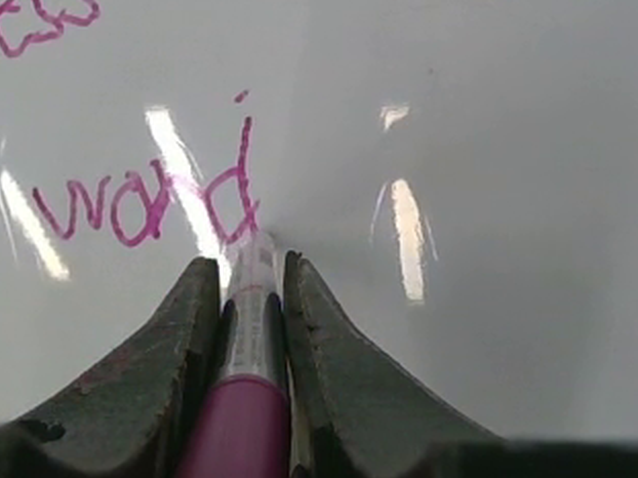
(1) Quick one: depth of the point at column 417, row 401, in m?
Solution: around 0.088 m
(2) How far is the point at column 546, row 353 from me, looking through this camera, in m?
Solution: around 0.200 m
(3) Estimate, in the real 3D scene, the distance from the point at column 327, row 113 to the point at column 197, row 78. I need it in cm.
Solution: around 3.8 cm
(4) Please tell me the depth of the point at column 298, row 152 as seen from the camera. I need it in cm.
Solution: around 20.8 cm
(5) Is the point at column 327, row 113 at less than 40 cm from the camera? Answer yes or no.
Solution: yes
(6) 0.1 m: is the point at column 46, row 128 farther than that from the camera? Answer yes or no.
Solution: yes
